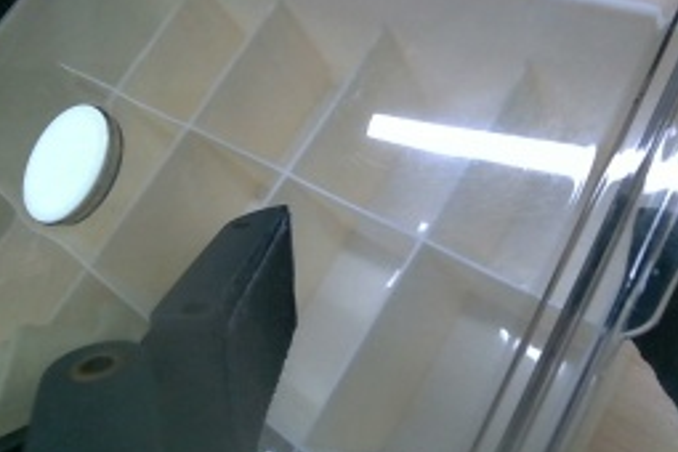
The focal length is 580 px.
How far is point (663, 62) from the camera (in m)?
0.134
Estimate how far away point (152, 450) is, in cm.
5.4
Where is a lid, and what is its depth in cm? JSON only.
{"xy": [442, 73], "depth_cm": 20.4}
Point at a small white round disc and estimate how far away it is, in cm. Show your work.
Location: (78, 152)
Edges: (43, 223), (99, 111)
Size in the image = √((99 - 43)² + (223 - 111)²) = 125 px
True size ≈ 5.2 cm
Distance from the camera = focal length × true size / size in the image = 580 × 5.2 / 125 = 24.1 cm
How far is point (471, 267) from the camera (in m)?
0.150
